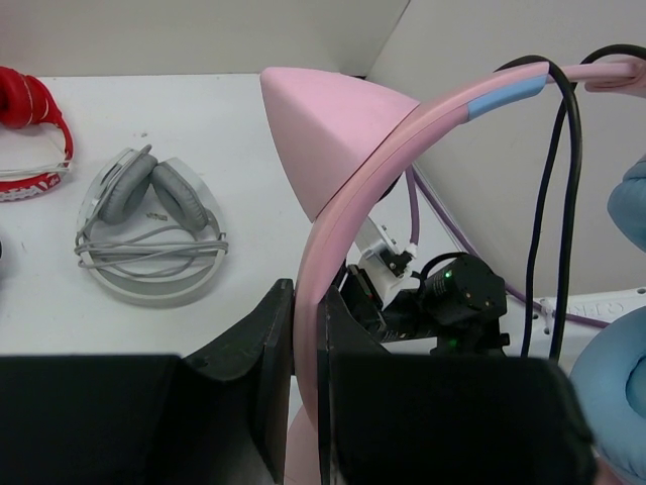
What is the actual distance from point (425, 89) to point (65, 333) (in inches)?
33.52

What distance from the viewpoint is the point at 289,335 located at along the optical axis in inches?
3.64

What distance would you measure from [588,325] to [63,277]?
617mm

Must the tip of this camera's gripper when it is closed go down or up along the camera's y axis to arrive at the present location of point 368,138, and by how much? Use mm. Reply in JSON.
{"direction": "up", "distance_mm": 47}

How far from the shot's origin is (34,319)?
0.481 metres

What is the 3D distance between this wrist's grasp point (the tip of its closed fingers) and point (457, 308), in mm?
260

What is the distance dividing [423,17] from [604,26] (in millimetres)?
381

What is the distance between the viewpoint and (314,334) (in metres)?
0.093

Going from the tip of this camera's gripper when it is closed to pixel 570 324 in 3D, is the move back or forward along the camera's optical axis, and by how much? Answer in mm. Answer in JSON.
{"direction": "forward", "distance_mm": 240}

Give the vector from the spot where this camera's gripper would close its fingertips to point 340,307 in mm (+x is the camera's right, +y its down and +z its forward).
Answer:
(11, 1, -35)

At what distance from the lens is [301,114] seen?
0.119m

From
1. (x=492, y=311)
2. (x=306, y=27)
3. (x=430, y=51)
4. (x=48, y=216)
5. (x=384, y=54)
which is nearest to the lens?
(x=492, y=311)

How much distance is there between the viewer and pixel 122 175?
1.689 feet

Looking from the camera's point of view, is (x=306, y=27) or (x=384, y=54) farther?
(x=384, y=54)

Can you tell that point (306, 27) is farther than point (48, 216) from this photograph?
Yes

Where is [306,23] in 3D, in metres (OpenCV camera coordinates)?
(-0.035, -0.460, 0.815)

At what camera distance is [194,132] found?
0.722 metres

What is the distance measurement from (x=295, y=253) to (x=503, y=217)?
459 millimetres

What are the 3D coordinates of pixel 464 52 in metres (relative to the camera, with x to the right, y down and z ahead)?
(0.295, -0.403, 0.818)

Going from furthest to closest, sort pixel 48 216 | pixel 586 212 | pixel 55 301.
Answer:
1. pixel 586 212
2. pixel 48 216
3. pixel 55 301

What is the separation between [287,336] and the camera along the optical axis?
3.62 inches

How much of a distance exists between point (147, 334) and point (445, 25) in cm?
83.0

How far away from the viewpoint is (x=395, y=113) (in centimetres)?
11.6

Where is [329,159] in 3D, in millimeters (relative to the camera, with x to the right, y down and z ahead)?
(2, -26, 117)

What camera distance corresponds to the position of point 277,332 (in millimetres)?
94

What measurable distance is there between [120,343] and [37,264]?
0.152m

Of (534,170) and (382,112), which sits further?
(534,170)
